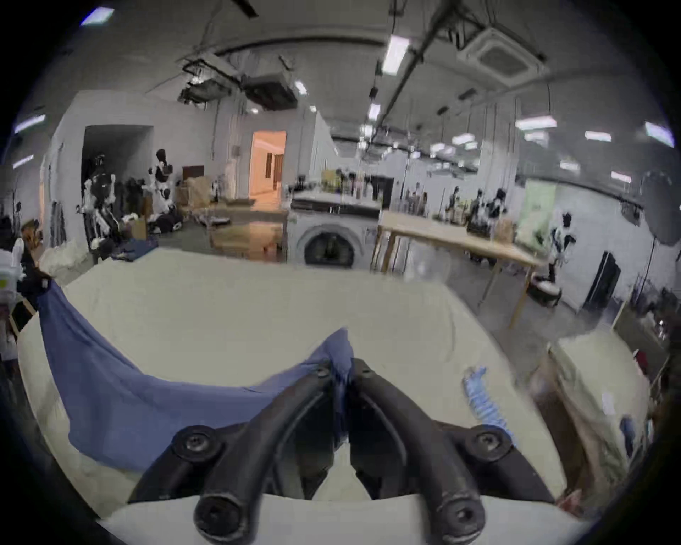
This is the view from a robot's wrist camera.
Operator: Say how far the surface at (472, 213) is from the surface at (322, 290). (Unit: m) Just the number.
Robot: 5.08
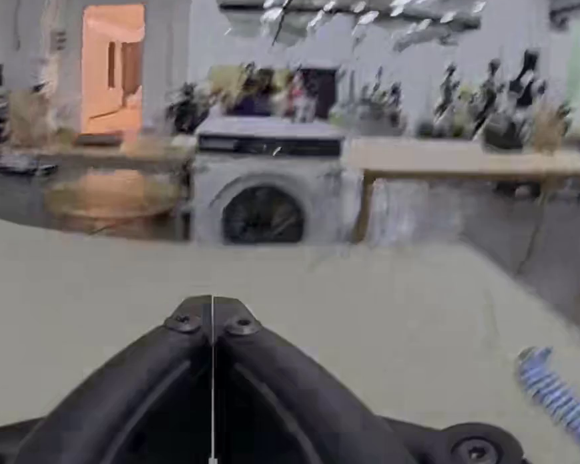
Operator: Say how far the surface at (84, 291) is from the surface at (312, 185). (Unit: m) Just the number.
Robot: 0.96
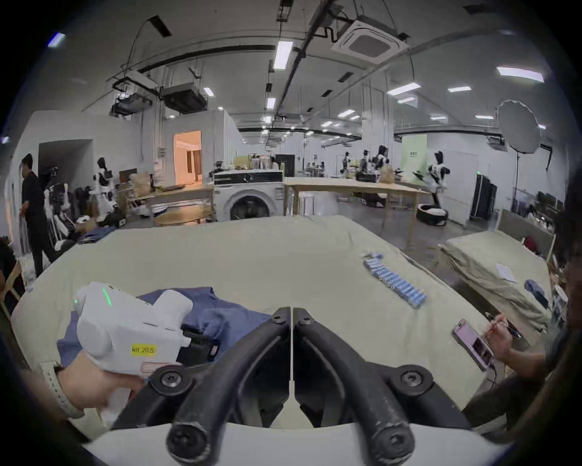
Operator: Say how far the surface at (212, 167) is from the surface at (344, 92). (Unit: m) Just the number.
Robot: 6.25
